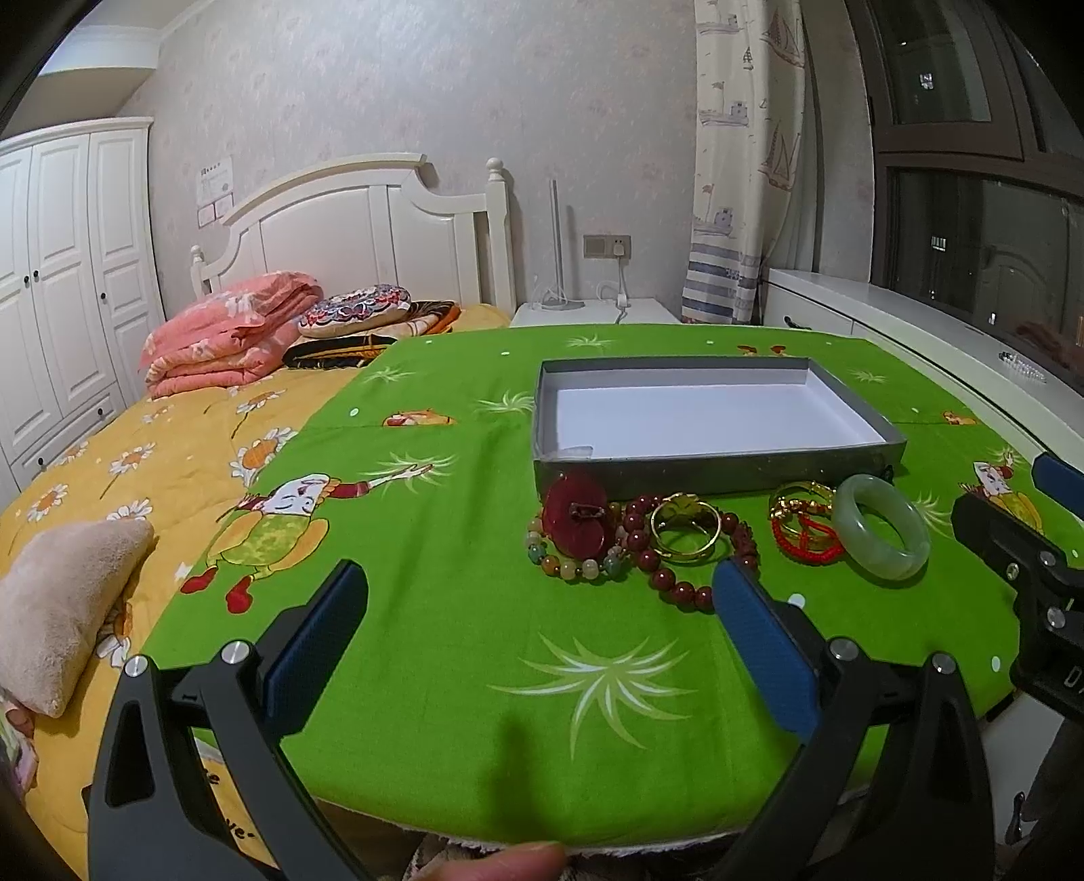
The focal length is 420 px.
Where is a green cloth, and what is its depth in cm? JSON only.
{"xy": [441, 610], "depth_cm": 19.7}
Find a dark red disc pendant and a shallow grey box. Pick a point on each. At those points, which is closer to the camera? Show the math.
Dark red disc pendant: at (576, 522), depth ≈ 21.7 cm
Shallow grey box: at (719, 465), depth ≈ 24.2 cm
Compare the depths: 21.7 < 24.2
Closer to the camera: dark red disc pendant
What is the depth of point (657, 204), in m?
1.306
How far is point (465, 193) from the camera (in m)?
1.318
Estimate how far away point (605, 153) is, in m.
1.217
